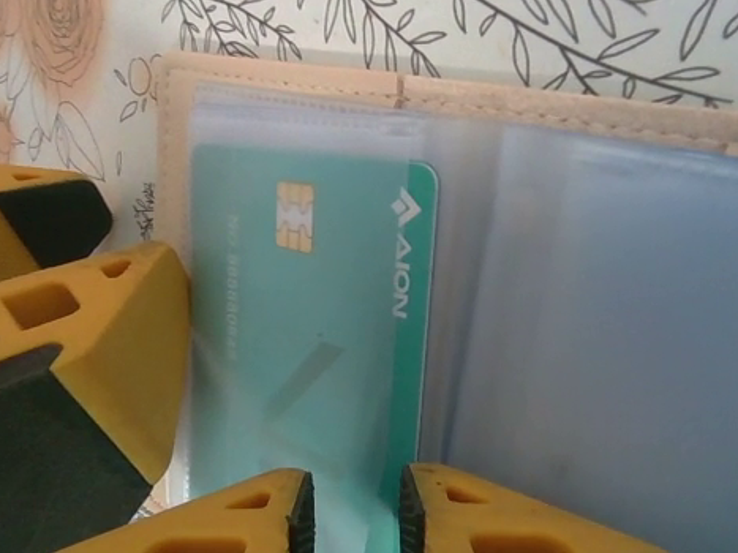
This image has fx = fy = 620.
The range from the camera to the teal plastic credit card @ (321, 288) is 10.3 cm.
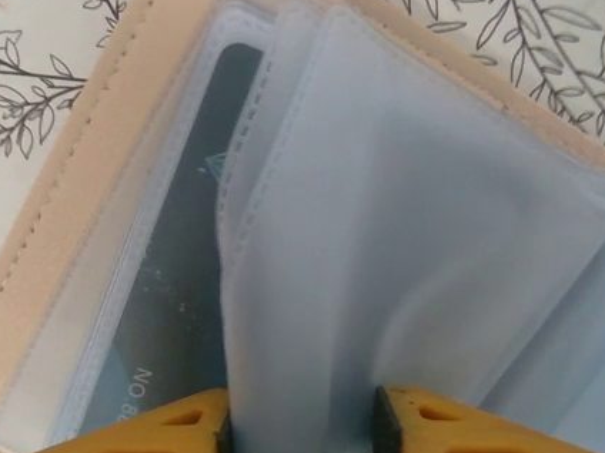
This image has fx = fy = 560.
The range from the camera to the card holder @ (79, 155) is 9.7 cm.
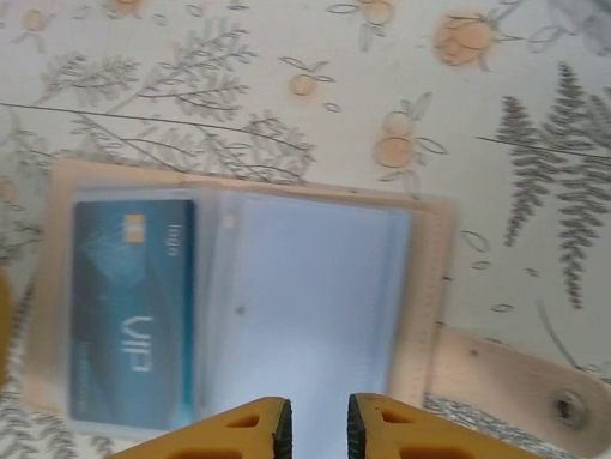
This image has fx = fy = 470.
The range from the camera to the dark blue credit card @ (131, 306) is 18.4 cm.
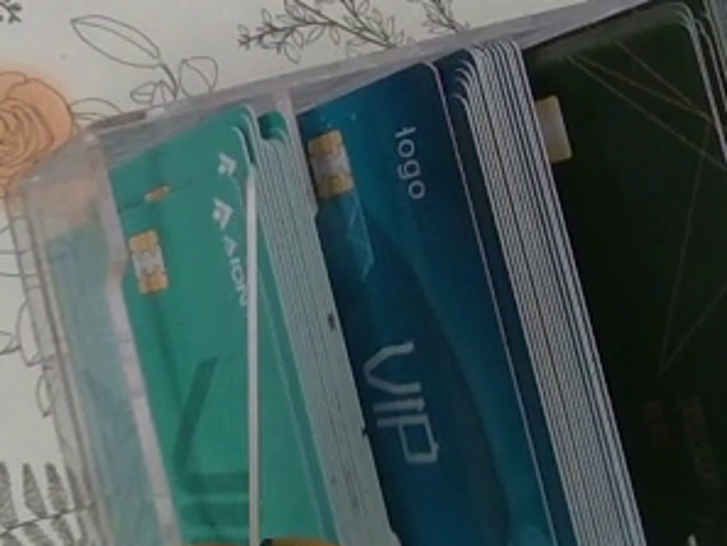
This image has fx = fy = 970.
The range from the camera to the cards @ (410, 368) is 16.6 cm.
